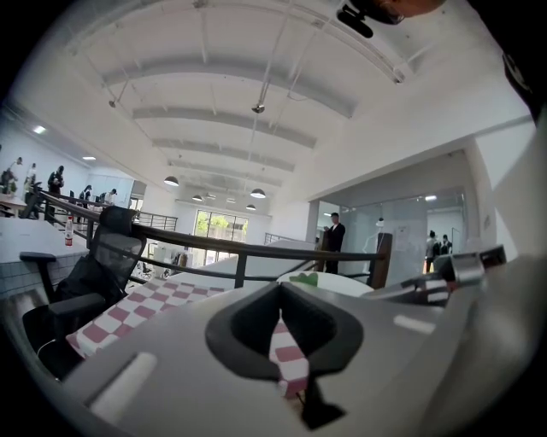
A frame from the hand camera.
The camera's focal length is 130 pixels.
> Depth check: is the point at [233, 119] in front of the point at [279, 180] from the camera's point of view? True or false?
true
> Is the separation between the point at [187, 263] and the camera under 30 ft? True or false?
true
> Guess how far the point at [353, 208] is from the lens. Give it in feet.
Approximately 14.3 ft.
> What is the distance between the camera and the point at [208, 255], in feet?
The point at [208, 255] sits about 15.5 ft away.
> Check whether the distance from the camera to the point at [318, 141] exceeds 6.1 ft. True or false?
true
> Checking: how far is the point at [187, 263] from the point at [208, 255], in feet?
Straight line: 3.8 ft.
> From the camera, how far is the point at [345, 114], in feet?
Close to 6.2 ft.
